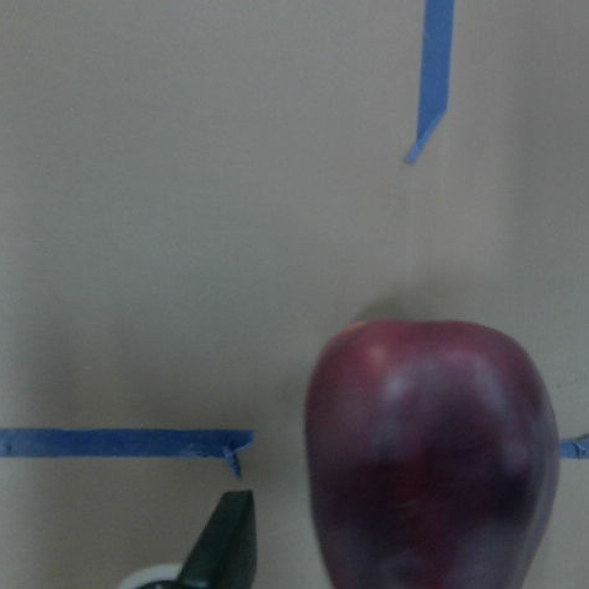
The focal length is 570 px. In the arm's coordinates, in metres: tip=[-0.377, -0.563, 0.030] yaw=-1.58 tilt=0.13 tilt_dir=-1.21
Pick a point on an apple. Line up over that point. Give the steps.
Apple: at (432, 455)
Where the gripper would land: (415, 482)
Error right in the image ≈ 0.006 m
Error up in the image ≈ 0.007 m
Image right, in the arm's axes = (cos(yaw), sin(yaw)) = (cos(-1.58), sin(-1.58)) = (-0.009, -1.000)
Image up, in the arm's axes = (-sin(yaw), cos(yaw)) = (1.000, -0.009)
Move = error right × image right + error up × image up = 0.006 × (-0.009, -1.000) + 0.007 × (1.000, -0.009) = (0.007, -0.006) m
Goal = tip + move = (-0.377, -0.563) + (0.007, -0.006) = (-0.370, -0.569) m
Distance to move = √(0.007² + (-0.006)²) = 0.009 m
Lined up already (within 0.02 m)? 0.009 < 0.02, so yes
